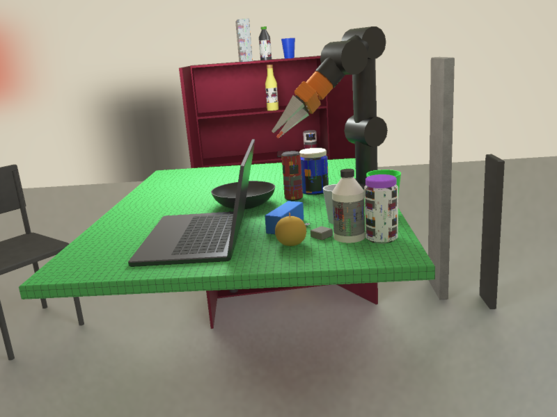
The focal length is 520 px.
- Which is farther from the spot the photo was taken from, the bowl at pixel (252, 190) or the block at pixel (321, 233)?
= bowl
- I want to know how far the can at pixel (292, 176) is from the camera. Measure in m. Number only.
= 1.44
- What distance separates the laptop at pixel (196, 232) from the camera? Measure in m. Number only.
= 1.22
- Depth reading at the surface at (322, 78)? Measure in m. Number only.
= 1.26
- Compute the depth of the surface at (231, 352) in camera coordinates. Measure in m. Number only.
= 2.43
